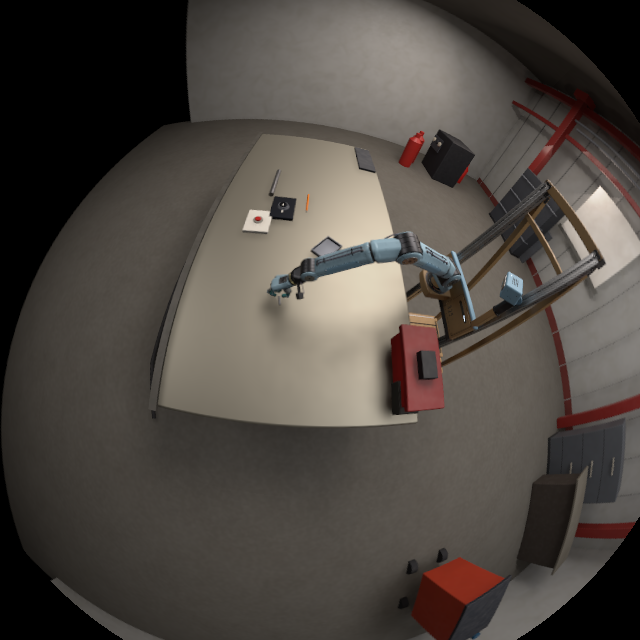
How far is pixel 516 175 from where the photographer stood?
3.195 meters

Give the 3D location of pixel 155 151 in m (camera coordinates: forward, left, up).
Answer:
(2.759, 3.289, 3.369)

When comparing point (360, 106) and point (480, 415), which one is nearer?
point (480, 415)

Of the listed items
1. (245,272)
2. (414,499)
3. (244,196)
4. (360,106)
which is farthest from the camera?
(360,106)

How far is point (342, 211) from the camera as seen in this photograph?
1.392 meters

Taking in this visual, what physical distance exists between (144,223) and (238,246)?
2101mm

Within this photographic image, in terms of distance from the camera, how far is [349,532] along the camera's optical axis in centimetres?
123.2

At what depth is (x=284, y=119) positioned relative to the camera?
381.2 cm

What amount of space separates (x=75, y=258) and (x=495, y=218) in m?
7.493

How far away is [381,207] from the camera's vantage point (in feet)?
4.927

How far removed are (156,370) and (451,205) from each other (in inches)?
185.51

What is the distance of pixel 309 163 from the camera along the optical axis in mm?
1612

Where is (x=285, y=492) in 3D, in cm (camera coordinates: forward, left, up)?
(132.1, 25.5, -127.5)

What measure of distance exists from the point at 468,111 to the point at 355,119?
2889 mm

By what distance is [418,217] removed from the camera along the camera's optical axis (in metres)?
2.880

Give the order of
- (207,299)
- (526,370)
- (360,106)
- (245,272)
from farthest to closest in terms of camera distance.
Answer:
(360,106) → (526,370) → (245,272) → (207,299)

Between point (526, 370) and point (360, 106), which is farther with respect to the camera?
point (360, 106)

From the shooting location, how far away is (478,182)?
456.6 centimetres

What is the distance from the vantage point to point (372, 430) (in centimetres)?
162.7

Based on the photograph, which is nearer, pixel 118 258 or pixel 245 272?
pixel 245 272

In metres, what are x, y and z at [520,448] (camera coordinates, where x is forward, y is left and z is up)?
(1.719, -2.538, -1.627)

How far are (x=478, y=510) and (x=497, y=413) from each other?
1.143m

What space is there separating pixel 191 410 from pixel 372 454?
1403mm
